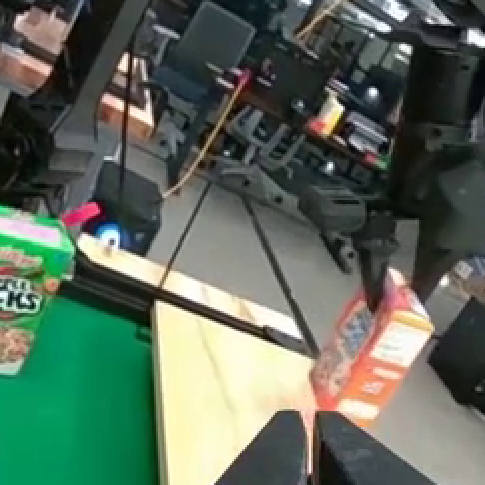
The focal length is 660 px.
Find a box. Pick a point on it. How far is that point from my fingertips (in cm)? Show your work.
Where the fingertips would meet: pixel (320, 448), depth ~ 10.9 cm
Box: pixel (367, 355), depth ~ 52.5 cm
Ahead = object depth - fingertip depth = 52.5 - 10.9 = 41.6 cm
Right of the fingertips ~ 7.8 cm
Down from the fingertips ~ -0.3 cm
Total distance = sqrt(ahead**2 + right**2 + down**2) = sqrt(41.6**2 + 7.8**2 + (-0.3)**2) = 42.3 cm
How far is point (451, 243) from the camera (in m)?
0.472
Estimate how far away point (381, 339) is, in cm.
51.6
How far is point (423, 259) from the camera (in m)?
0.512
